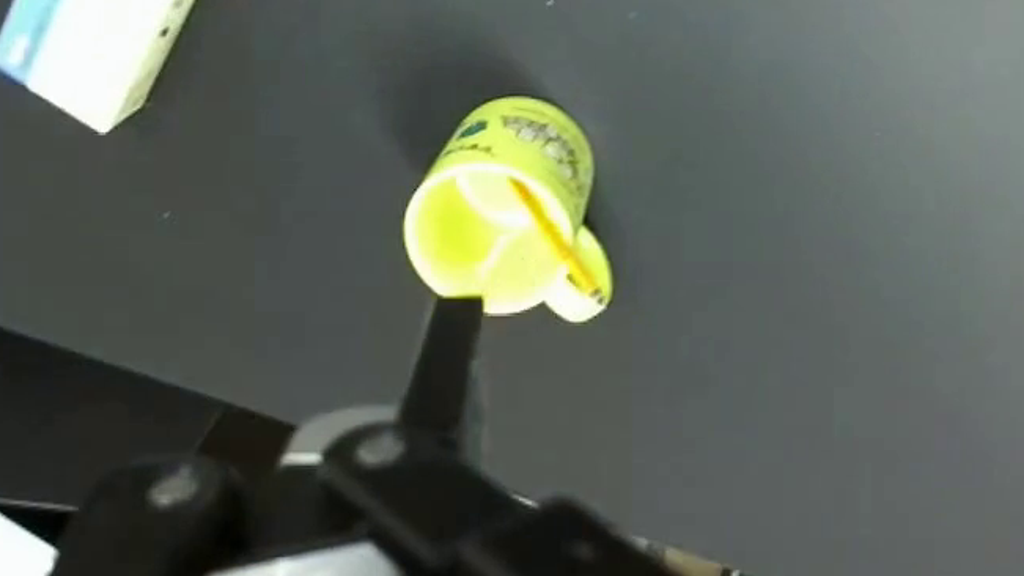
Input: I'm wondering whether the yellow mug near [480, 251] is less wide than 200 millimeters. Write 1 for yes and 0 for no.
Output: 1
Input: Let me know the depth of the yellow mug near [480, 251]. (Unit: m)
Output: 0.635 meters.
